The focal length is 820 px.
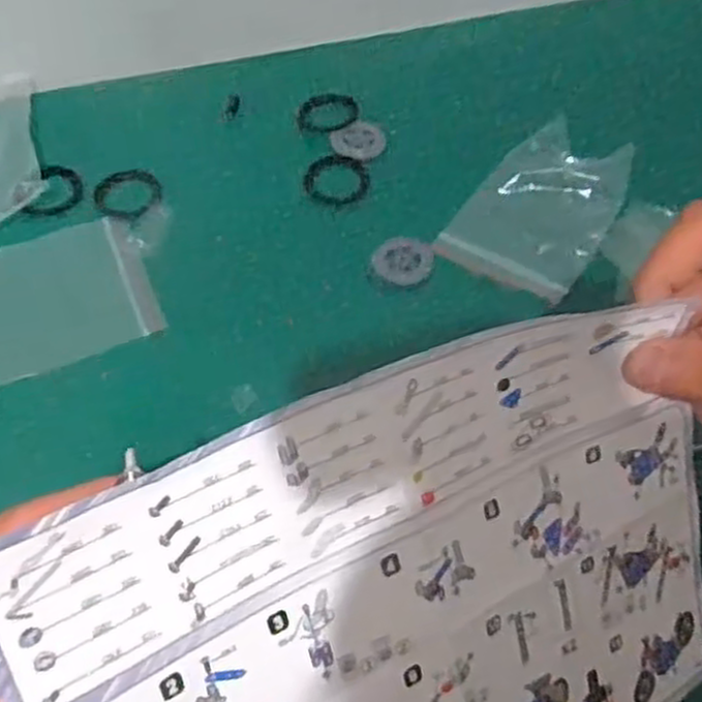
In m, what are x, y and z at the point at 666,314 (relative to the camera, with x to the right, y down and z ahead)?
(0.105, -0.012, 0.267)

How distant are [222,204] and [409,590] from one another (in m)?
0.292

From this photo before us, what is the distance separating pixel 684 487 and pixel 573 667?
7.6cm

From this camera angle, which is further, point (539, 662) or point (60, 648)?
point (539, 662)

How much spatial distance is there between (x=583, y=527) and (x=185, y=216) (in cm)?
29.1

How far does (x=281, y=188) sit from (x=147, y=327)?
11.9cm

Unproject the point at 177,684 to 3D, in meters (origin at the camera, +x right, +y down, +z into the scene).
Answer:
(-0.044, 0.085, 0.209)

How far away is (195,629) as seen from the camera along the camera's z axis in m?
0.211

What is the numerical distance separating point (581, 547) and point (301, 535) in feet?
0.346

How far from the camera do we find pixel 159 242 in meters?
0.452

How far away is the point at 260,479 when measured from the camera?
220 millimetres

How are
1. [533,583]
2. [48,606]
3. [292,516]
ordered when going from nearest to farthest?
[48,606] → [292,516] → [533,583]

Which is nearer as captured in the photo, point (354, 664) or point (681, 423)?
point (354, 664)

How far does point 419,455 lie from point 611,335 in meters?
0.079

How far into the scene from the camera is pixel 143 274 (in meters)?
0.438

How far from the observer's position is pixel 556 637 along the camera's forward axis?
27.6 cm

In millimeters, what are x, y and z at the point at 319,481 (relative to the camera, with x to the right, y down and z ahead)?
(-9, 36, 228)

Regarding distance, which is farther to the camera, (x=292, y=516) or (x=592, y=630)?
(x=592, y=630)

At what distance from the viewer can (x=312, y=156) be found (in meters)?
0.490

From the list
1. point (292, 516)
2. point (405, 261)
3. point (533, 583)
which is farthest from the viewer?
point (405, 261)

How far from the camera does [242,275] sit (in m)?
0.440

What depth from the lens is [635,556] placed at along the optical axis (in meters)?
0.289

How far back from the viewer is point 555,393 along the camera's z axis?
266 millimetres
